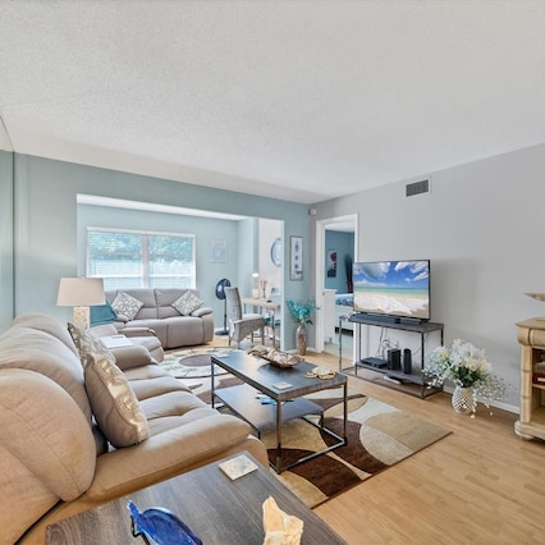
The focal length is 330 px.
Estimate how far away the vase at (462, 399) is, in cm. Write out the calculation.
Edges: (463, 387), (463, 413)
True size ≈ 23.9 cm
Size in the image = 413 - 387 = 26 px
Distance from the camera = focal length · true size / size in the image = 330 · 23.9 / 26 = 303.3 cm
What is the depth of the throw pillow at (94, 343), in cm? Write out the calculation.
Edges: (68, 322), (115, 361)
True size ≈ 33.0 cm
Size in the image = √((115 - 68)² + (361 - 322)²) = 61 px
Distance from the camera = focal length · true size / size in the image = 330 · 33.0 / 61 = 178.5 cm
